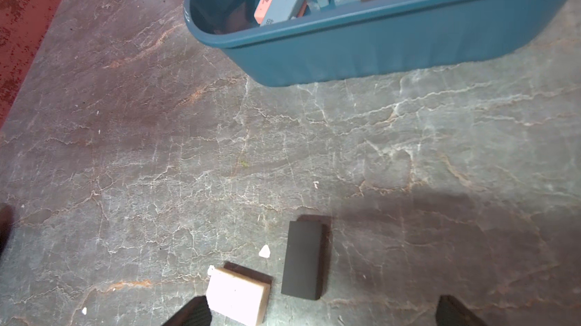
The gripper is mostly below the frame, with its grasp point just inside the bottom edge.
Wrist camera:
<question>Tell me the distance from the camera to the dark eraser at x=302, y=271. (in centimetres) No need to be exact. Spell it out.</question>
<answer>fifteen centimetres</answer>
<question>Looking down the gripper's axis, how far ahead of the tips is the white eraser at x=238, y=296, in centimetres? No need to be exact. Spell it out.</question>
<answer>four centimetres</answer>
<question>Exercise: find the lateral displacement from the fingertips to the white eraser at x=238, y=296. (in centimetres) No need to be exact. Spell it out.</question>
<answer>left: six centimetres</answer>
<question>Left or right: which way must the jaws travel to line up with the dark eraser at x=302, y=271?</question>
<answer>left</answer>
